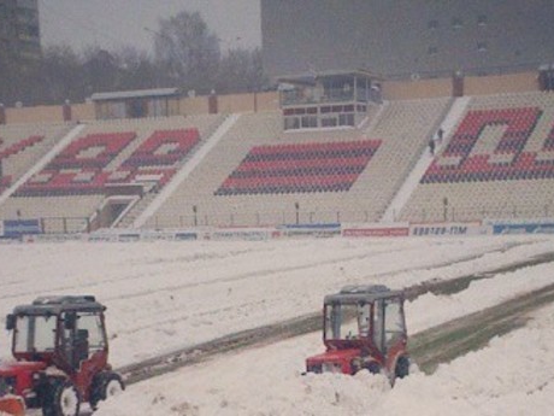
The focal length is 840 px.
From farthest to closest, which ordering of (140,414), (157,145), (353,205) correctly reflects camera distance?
(157,145)
(353,205)
(140,414)

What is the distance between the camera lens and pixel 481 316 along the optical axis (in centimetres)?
2201

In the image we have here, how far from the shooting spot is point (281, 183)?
58918 mm

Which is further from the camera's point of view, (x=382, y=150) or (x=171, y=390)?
(x=382, y=150)

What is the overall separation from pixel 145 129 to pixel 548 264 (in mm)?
46135

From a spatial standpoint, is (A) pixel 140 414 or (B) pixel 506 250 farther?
(B) pixel 506 250

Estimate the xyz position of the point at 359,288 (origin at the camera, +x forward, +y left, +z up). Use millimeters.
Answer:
(14407, -1416, -1385)

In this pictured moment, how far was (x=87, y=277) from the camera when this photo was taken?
3497cm

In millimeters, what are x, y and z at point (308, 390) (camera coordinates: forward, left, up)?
(12337, -469, -2676)

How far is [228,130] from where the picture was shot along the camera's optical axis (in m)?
68.4

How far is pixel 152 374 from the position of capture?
1769 centimetres

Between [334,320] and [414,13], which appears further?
[414,13]

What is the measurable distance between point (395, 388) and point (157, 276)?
2281 cm

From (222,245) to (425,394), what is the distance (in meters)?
36.9

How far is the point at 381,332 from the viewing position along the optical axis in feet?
45.5

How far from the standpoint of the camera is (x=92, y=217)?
5955 cm

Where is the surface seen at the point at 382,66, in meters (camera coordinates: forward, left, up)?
(78.79, -9.89, 13.23)

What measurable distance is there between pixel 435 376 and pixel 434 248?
86.4 ft

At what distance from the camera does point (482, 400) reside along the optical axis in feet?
41.9

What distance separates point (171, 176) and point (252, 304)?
37756 mm

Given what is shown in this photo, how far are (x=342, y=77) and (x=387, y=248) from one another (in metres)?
24.4

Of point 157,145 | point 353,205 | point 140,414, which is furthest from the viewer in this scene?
point 157,145

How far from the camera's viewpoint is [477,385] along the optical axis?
1456cm
